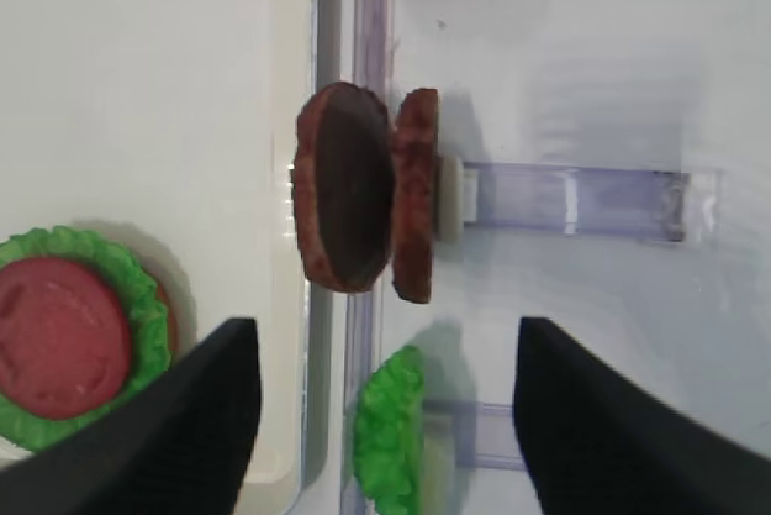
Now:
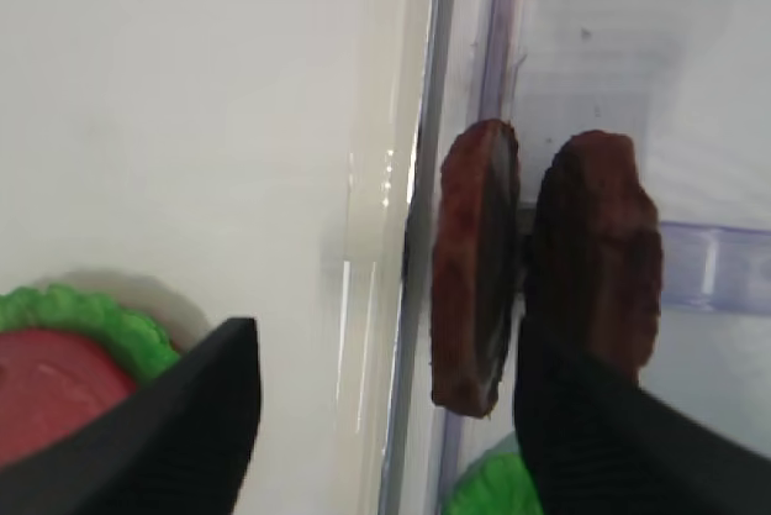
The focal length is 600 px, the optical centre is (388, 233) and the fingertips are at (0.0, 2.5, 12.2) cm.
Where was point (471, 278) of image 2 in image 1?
[312, 183]
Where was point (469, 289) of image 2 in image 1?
[311, 191]
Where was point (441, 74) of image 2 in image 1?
[332, 59]
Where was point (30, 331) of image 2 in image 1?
[41, 259]
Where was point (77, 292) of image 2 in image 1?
[73, 230]
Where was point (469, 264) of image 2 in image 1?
[310, 173]
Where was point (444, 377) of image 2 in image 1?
[306, 254]
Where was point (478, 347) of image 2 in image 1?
[324, 233]
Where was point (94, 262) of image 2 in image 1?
[89, 213]
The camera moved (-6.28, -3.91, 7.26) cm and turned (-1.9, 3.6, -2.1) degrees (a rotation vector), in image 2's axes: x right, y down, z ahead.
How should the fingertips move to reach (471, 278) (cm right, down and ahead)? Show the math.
Same point in image 1: (312, 183)
Lens distortion: small
Without the rotation = (312, 183) rotated by (1.9, -3.6, 2.1) degrees = (275, 159)
Shift in x = 275 - 471 = -196 px
Pixels from centre = 275 - 388 = -113 px
Depth = (focal length * move right - pixels from centre * move ahead) / shift = (600 * (-6.28) - (-113) * 7.26) / (-196) = (-3768 - (-820.38)) / (-196) = -2947.62 / (-196) = 15.0 cm
Right of the camera = (x - centre x) * depth / focal length = (471 - 388) * 15.0 / 600 = 2.1 cm
Down from the camera = (y - centre y) * depth / focal length = (278 - 233) * 15.0 / 600 = 1.1 cm
From the fingertips = (right, down, depth) - fingertips = (2.1, 1.1, 15.0) - (0.0, 2.5, 12.2) = (2.1, -1.4, 2.8) cm
Between the fingers? no
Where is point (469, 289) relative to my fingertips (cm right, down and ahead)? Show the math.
Same point in image 1: (311, 191)
Lens distortion: small
Without the rotation = (311, 191) rotated by (1.9, -3.6, 2.1) degrees = (274, 167)
Shift in x = 274 - 469 = -195 px
Pixels from centre = 274 - 388 = -114 px
Depth = (focal length * move right - pixels from centre * move ahead) / shift = (600 * (-6.28) - (-114) * 7.26) / (-195) = (-3768 - (-827.64)) / (-195) = -2940.36 / (-195) = 15.1 cm
Right of the camera = (x - centre x) * depth / focal length = (469 - 388) * 15.1 / 600 = 2.0 cm
Down from the camera = (y - centre y) * depth / focal length = (289 - 233) * 15.1 / 600 = 1.4 cm
From the fingertips = (right, down, depth) - fingertips = (2.0, 1.4, 15.1) - (0.0, 2.5, 12.2) = (2.0, -1.1, 2.9) cm
Between the fingers? no
